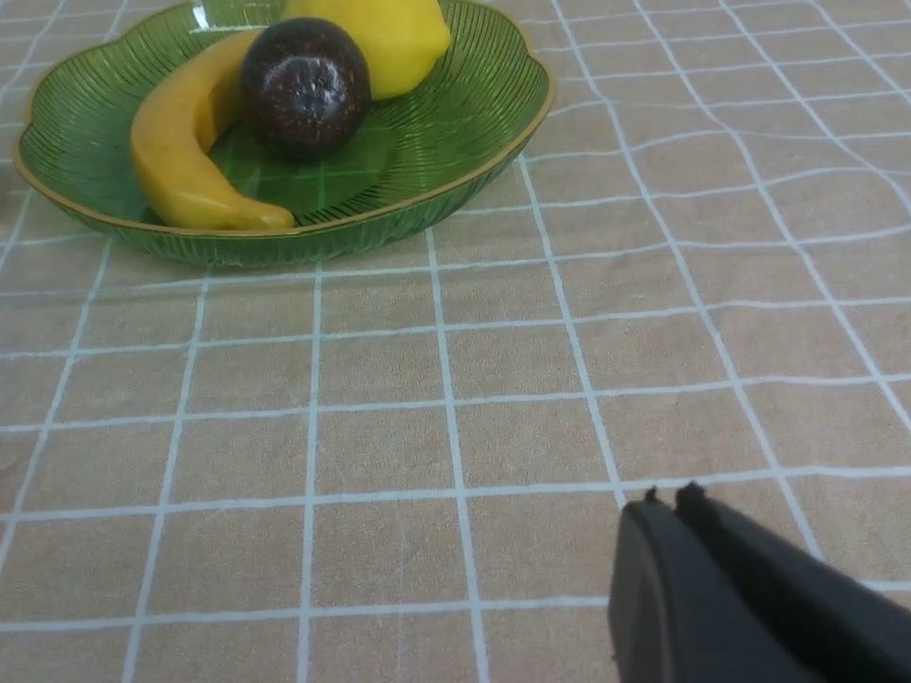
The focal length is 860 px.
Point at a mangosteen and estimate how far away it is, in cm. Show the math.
Pixel: (306, 96)
Edge pixels: (240, 88), (369, 88)
Apparent size = 369 − 240 = 129 px
Real size ≈ 5.9 cm
Distance from the camera = focal length × real size ÷ apparent size = 860 × 5.9 ÷ 129 = 39.3 cm
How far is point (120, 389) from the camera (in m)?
0.321
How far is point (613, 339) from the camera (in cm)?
31.3
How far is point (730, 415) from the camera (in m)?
0.282
